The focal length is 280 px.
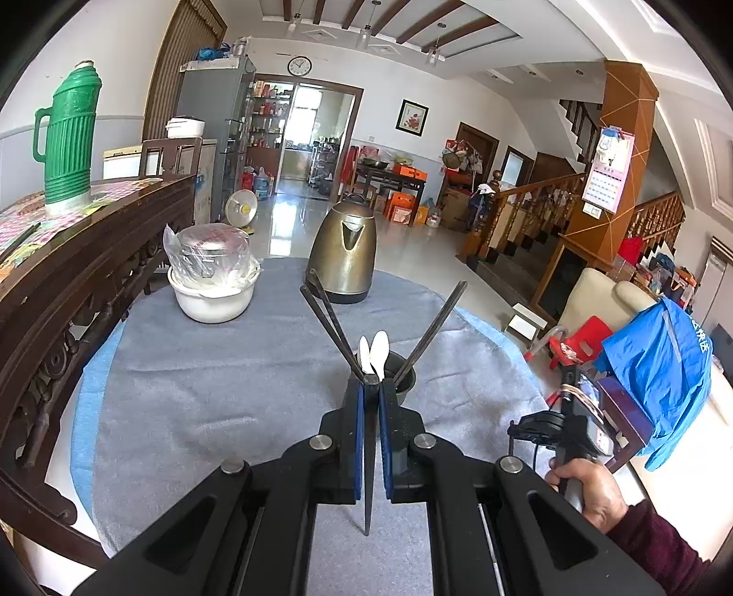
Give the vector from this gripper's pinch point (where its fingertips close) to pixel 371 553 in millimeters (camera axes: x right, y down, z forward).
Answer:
(7, 221, 90)

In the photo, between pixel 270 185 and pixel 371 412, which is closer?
pixel 371 412

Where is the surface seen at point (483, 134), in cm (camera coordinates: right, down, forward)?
(216.0, -330.0, 406.1)

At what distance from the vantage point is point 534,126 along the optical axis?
12.217ft

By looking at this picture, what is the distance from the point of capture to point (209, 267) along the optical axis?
0.398 meters

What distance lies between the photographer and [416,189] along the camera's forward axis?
3908mm

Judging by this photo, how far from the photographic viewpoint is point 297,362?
44.5cm

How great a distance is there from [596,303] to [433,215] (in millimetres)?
3366

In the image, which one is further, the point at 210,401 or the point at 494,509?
the point at 210,401

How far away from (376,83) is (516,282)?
3.641 m

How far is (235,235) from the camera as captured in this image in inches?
17.22

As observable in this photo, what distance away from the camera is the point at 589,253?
62.65 inches

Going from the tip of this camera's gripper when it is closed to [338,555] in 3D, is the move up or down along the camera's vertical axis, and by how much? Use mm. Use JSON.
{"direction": "down", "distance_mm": 217}

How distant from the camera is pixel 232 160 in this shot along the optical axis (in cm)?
250.9

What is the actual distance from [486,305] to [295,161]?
12.415 feet

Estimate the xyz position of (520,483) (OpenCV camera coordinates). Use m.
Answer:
(0.043, 0.047, 0.059)

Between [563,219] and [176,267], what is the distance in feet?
13.582

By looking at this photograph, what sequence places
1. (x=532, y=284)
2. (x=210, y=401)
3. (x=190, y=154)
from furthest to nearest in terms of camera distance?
(x=532, y=284) → (x=190, y=154) → (x=210, y=401)

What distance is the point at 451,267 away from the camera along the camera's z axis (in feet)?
9.678

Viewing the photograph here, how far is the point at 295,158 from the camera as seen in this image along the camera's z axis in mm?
4090

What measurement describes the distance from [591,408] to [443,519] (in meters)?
0.353

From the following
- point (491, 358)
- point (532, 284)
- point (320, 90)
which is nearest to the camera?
point (491, 358)

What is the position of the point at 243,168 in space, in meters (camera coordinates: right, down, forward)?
(-1.654, -1.970, 3.156)

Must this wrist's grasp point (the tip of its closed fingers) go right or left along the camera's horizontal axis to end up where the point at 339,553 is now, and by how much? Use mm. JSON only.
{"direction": "left", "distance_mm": 28}

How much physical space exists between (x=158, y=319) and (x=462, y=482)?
0.549m

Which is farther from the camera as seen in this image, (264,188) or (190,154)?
(264,188)

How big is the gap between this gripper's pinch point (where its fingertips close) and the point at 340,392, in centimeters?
30.1
